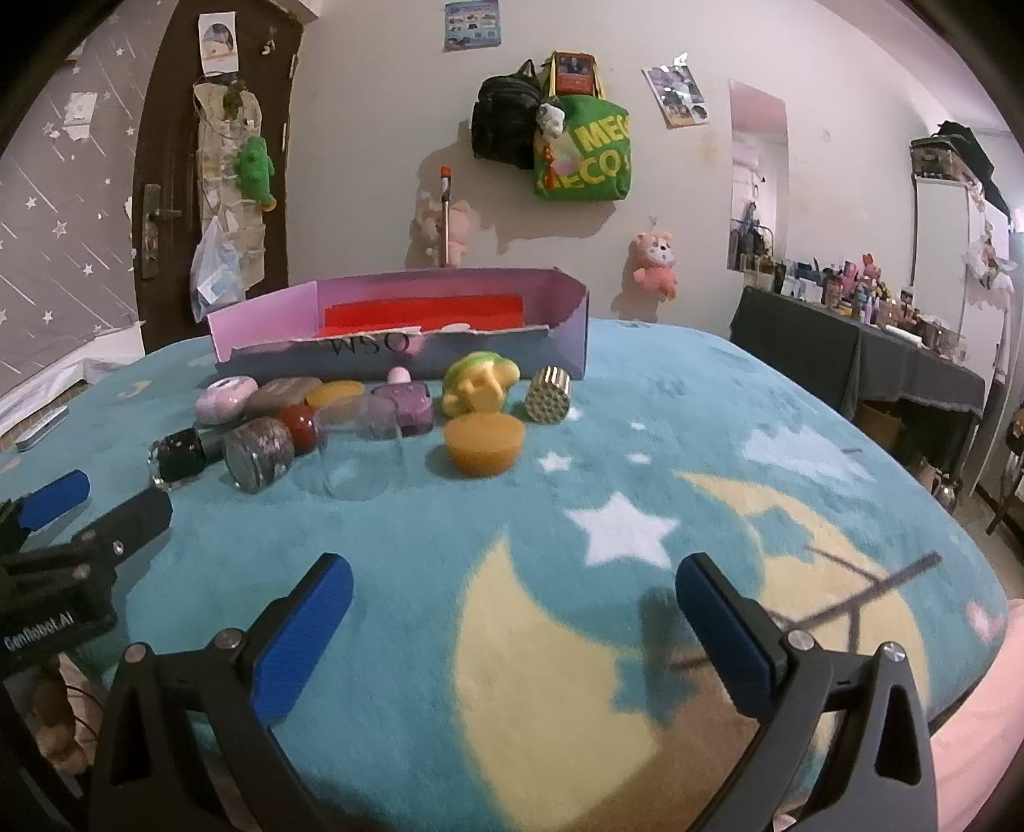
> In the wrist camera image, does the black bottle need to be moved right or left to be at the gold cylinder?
right
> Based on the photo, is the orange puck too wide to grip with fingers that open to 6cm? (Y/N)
N
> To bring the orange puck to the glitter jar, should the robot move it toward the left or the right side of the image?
left
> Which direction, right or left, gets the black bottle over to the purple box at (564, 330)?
right
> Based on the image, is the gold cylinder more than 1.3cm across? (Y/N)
Y
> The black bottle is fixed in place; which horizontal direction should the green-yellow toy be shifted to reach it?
left
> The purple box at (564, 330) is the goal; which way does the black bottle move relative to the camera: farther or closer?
farther
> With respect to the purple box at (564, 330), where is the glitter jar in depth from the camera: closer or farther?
closer
